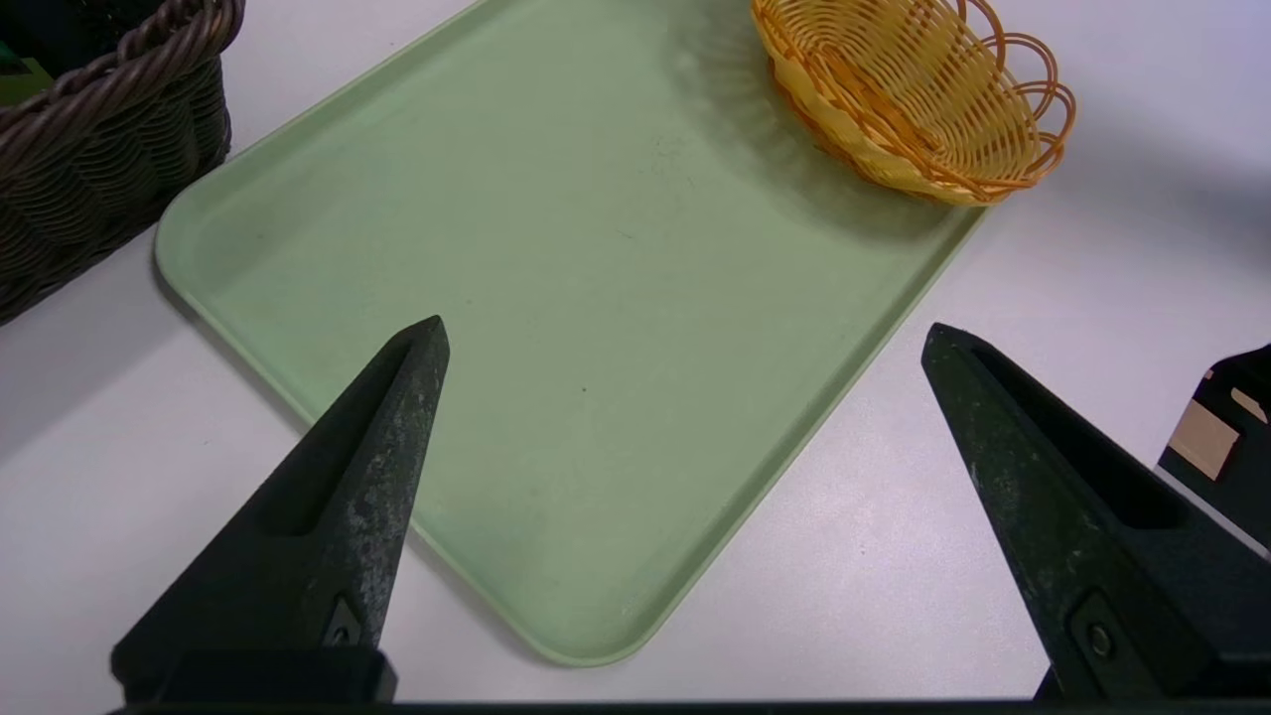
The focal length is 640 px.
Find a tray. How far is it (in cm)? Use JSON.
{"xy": [562, 185], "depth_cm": 31.3}
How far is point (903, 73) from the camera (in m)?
0.348
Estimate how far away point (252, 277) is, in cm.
27.4
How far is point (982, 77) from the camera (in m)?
0.332
